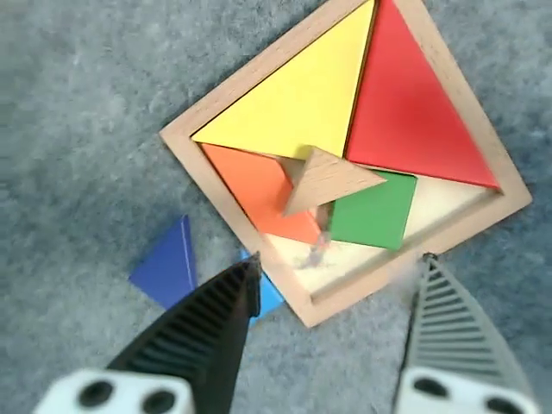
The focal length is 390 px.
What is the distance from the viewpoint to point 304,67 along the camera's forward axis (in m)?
0.16

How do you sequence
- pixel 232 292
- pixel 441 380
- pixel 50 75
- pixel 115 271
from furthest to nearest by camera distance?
pixel 115 271, pixel 50 75, pixel 232 292, pixel 441 380

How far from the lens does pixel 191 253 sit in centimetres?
19.5

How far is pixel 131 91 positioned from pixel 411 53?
0.12 metres

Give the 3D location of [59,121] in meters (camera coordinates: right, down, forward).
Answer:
(-0.103, -0.041, 0.188)

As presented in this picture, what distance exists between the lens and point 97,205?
0.653 feet

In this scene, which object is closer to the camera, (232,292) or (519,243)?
(232,292)

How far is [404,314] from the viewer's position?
0.654 ft

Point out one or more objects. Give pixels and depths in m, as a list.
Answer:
- dark blue triangle (169, 267): 0.195 m
- yellow triangle (298, 98): 0.166 m
- plain wood triangle (328, 176): 0.166 m
- orange triangle (254, 185): 0.179 m
- red triangle (410, 113): 0.164 m
- green square (375, 210): 0.176 m

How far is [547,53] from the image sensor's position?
16.1cm

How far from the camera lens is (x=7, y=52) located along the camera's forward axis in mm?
180

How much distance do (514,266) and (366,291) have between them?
0.07 metres

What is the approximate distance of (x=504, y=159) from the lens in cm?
16.7

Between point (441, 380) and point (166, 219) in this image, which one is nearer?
point (441, 380)

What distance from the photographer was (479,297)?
0.634ft

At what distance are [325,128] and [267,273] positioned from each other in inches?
2.97

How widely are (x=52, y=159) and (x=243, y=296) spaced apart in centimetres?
13.9

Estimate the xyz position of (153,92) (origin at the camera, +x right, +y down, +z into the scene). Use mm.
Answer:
(-56, -53, 180)
